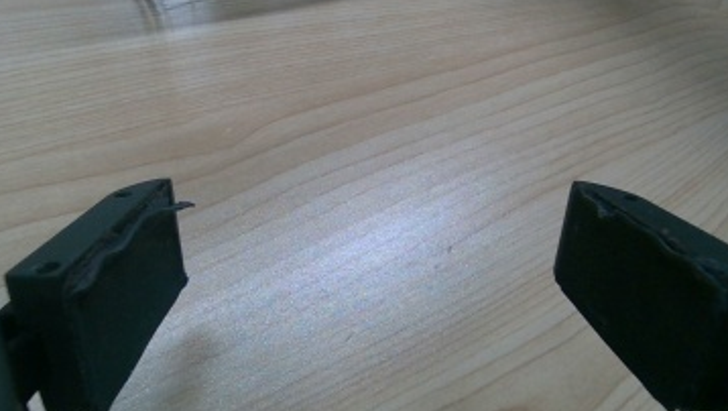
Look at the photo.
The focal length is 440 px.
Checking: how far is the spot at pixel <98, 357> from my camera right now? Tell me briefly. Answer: Roughly 2.6in from the viewpoint.
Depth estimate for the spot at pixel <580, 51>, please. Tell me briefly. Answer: It's 9.9in away.
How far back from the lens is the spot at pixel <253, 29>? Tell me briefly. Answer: It's about 7.7in away.
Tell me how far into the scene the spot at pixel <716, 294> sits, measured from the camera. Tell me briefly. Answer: About 2.6in.
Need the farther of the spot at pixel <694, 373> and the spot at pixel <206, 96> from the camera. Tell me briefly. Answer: The spot at pixel <206, 96> is the more distant one.
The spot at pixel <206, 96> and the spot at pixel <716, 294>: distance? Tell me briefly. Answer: Looks like 6.4in.
